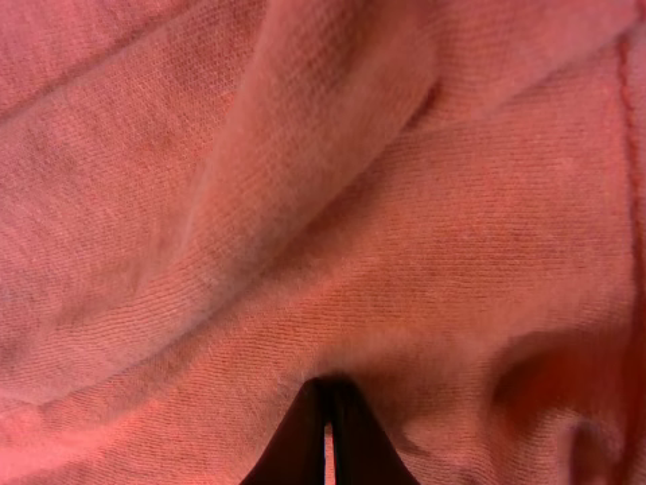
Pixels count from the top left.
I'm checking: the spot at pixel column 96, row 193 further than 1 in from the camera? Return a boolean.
true
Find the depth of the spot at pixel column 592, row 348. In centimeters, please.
about 8.1 cm
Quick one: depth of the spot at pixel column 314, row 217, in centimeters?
about 8.3 cm
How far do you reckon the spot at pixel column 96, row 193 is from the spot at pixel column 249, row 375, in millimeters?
about 51 mm
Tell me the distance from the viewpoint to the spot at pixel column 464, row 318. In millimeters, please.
about 82 mm
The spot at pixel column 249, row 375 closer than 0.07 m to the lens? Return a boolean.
false
